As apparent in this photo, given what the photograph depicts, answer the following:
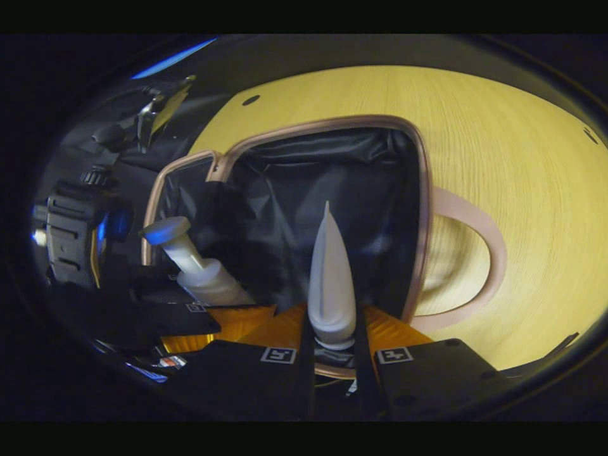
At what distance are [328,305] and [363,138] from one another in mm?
182

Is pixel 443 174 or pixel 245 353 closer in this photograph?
pixel 245 353

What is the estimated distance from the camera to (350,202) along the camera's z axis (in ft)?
0.707

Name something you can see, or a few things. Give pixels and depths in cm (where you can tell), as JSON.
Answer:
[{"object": "open suitcase", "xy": [329, 183], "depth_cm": 22.9}, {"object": "tube", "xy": [331, 278]}]

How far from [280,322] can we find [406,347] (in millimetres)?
79

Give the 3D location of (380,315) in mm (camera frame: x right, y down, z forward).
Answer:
(52, 68, 111)

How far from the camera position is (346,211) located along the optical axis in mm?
217

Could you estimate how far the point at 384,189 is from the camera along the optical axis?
0.197 m

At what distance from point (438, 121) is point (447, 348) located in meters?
0.301

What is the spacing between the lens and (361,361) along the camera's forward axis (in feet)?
0.214

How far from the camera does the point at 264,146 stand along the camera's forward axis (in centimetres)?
21.9

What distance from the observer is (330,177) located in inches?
9.01

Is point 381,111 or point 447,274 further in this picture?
point 381,111

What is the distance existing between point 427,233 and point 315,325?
0.106 metres

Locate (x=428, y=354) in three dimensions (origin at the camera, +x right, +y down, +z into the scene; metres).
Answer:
(0.054, 0.065, 0.052)

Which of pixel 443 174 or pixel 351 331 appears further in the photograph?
pixel 443 174

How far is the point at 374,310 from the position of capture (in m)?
0.120

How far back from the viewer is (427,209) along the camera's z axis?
120 mm
